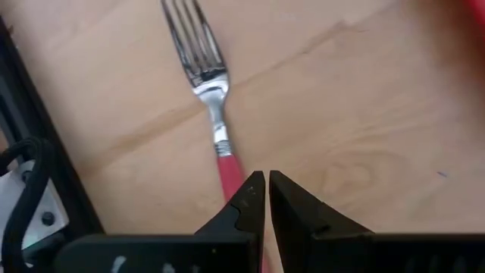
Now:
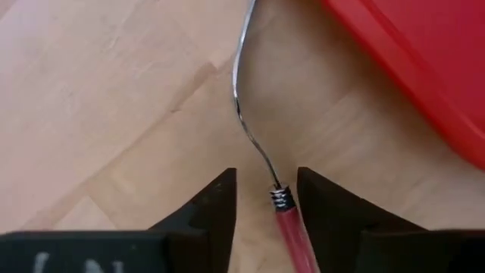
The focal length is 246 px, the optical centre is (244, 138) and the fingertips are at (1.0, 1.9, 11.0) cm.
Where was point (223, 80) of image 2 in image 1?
[352, 36]
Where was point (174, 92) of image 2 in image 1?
[309, 38]
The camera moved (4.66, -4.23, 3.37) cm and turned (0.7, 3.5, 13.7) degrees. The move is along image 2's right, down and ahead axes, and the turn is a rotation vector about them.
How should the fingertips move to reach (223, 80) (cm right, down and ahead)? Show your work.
Same point in image 1: (352, 36)
Lens distortion: small
Corrected for the turn = (352, 36) rotated by (-0.7, -3.5, -13.7) degrees = (308, 21)
Parallax in x = 308 - 223 = 85 px
Pixels from centre = 308 - 244 = 64 px
Depth = (focal length × move right - pixels from centre × move ahead) / parallax = (246 × 4.66 - 64 × 3.37) / 85 = (1146.36 - 215.68) / 85 = 930.68 / 85 = 10.9 cm
Right of the camera = (x - centre x) × depth / focal length = (223 - 244) × 10.9 / 246 = -0.9 cm
Down from the camera = (y - centre y) × depth / focal length = (80 - 138) × 10.9 / 246 = -2.6 cm
Offset = (right, down, depth) - fingertips = (-0.9, -2.6, 10.9) - (1.0, 1.9, 11.0) = (-1.9, -4.5, -0.1) cm
If I closed now, would that point be between the fingertips? no
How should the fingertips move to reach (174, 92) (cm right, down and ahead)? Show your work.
Same point in image 1: (309, 38)
Lens distortion: small
Corrected for the turn = (309, 38) rotated by (-0.7, -3.5, -13.7) degrees = (268, 32)
Parallax in x = 268 - 174 = 94 px
Pixels from centre = 268 - 244 = 24 px
Depth = (focal length × move right - pixels from centre × move ahead) / parallax = (246 × 4.66 - 24 × 3.37) / 94 = (1146.36 - 80.88) / 94 = 1065.48 / 94 = 11.3 cm
Right of the camera = (x - centre x) × depth / focal length = (174 - 244) × 11.3 / 246 = -3.2 cm
Down from the camera = (y - centre y) × depth / focal length = (92 - 138) × 11.3 / 246 = -2.1 cm
Offset = (right, down, depth) - fingertips = (-3.2, -2.1, 11.3) - (1.0, 1.9, 11.0) = (-4.2, -4.0, 0.3) cm
If I closed now, would that point be between the fingertips? no
